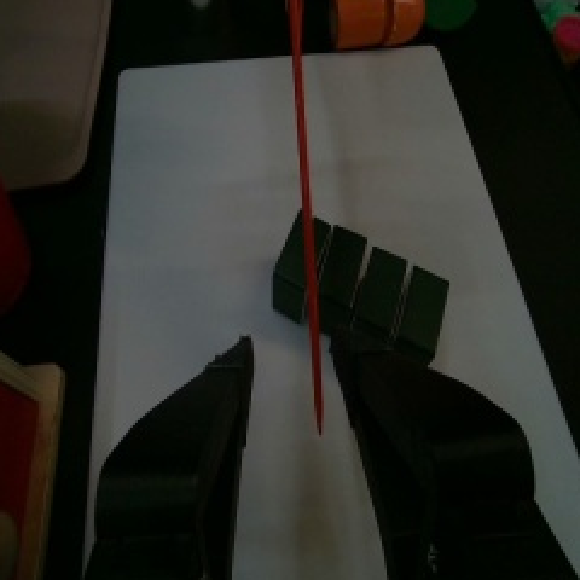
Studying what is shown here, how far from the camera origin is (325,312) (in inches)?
8.10

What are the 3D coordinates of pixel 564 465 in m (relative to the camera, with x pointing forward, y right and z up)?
(0.202, 0.149, -0.072)

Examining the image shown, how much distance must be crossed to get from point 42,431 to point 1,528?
57mm

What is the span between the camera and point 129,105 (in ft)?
0.921

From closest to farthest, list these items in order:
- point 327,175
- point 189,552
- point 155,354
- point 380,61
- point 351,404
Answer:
point 189,552 → point 351,404 → point 155,354 → point 327,175 → point 380,61

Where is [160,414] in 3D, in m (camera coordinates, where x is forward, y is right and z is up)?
(0.088, -0.031, -0.022)

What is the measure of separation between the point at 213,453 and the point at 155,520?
1.8 centimetres

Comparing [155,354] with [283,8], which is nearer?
[155,354]

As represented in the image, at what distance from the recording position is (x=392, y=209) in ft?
0.845

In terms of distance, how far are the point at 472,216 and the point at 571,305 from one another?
0.073 meters

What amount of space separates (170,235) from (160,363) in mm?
66

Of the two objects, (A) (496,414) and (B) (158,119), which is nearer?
(A) (496,414)

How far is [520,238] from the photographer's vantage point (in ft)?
0.834

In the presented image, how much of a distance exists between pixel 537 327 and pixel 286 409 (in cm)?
16.1

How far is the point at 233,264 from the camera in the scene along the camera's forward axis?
237 millimetres

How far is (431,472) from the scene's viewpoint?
0.238 feet

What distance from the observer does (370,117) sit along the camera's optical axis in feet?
0.941

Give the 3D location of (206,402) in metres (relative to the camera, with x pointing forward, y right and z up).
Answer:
(0.094, -0.021, -0.021)

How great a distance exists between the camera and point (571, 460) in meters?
0.203

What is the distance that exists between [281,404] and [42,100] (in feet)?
0.820

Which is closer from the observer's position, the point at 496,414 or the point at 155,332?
the point at 496,414

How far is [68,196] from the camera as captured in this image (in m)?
0.251

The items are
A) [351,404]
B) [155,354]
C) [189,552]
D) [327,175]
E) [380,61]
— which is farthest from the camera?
[380,61]
